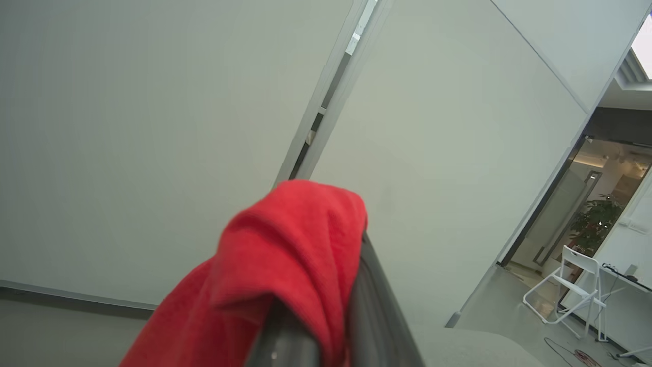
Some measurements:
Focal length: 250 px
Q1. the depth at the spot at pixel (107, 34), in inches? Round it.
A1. 18 in.

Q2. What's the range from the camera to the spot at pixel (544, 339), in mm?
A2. 2058 mm.

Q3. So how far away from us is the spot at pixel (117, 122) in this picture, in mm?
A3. 519 mm.

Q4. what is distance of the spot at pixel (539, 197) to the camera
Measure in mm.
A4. 1009 mm.

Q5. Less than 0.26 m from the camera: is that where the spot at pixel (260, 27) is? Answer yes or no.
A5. No.

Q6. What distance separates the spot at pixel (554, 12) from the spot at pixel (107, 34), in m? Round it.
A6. 1.21 m.

